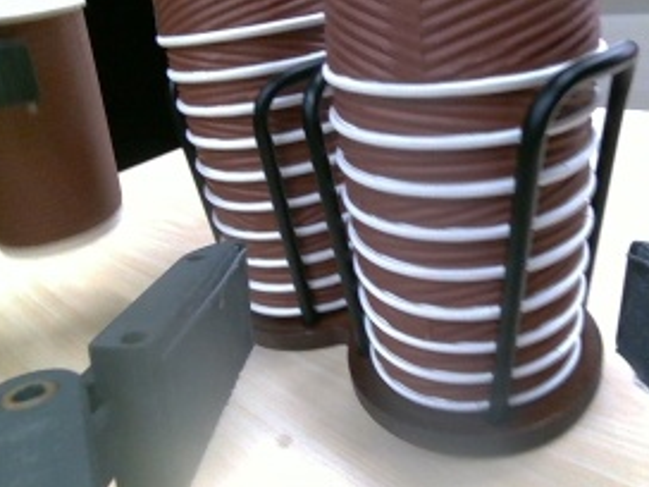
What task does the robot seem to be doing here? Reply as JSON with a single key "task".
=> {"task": "handling or reaching for paper cups around a cup holder"}
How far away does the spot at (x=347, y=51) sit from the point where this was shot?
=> About 0.146 meters.
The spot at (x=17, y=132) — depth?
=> About 0.225 meters.
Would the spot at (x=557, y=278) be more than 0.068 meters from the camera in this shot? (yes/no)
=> Yes.
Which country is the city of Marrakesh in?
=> Morocco
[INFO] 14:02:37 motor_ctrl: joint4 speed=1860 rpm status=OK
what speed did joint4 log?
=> 1860 rpm
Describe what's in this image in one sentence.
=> Stacks of brown ribbed cups with white rims stand in a black wire holder on a light wood surface, with another brown cup at the left and dark gripper parts at the edges.
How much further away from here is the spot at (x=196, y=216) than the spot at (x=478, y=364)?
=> About 0.252 meters.
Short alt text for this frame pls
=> Stacked brown cups in a black holder
